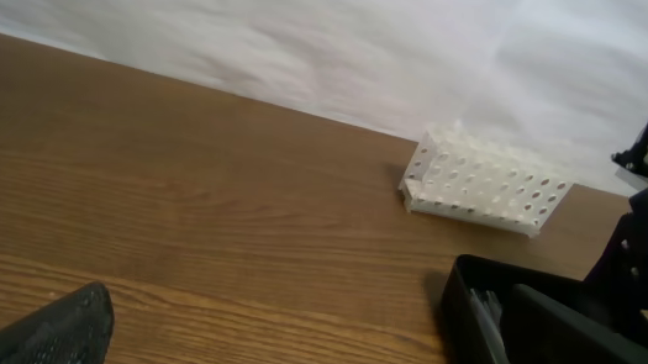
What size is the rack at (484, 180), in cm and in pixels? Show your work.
Real span ≈ 19.2 cm
Edge pixels: (408, 164), (561, 197)
Apparent span = √((561 - 408)² + (197 - 164)²) = 157 px
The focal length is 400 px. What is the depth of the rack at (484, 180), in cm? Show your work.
Depth = focal length · real span / apparent span = 400 · 19.2 / 157 = 48.9 cm
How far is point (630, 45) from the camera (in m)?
0.584
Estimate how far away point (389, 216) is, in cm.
46.0
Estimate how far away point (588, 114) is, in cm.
64.2
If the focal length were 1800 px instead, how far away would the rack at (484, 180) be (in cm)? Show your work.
Depth = focal length · real span / apparent span = 1800 · 19.2 / 157 = 220.1 cm
